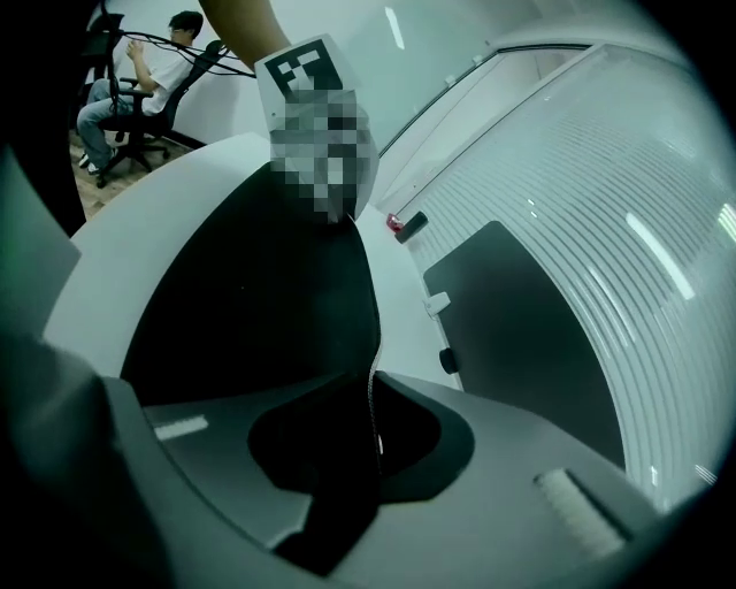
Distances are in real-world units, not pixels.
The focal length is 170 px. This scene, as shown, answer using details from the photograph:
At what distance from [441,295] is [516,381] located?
0.234 meters

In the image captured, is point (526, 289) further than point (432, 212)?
No

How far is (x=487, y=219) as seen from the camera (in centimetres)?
39.2

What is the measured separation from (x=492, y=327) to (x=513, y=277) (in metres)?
0.103

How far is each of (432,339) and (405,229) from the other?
1.158ft

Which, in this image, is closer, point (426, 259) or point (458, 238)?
point (458, 238)

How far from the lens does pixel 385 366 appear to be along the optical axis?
0.714 ft

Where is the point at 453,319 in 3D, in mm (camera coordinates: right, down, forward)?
(186, 68, 350)

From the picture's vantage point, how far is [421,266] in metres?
0.518

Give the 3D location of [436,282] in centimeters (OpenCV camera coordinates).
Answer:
(17.3, -1.3, 41.7)

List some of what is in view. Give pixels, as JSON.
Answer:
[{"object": "seated person", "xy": [173, 74]}, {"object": "mat", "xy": [266, 310]}]

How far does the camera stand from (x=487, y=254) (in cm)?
33.2

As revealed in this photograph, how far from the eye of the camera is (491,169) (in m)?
0.409

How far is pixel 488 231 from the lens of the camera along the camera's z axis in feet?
1.118

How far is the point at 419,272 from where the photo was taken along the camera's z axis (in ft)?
1.660

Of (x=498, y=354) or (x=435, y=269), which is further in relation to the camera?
(x=435, y=269)

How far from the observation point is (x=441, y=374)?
11.40 inches

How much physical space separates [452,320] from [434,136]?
189.1cm
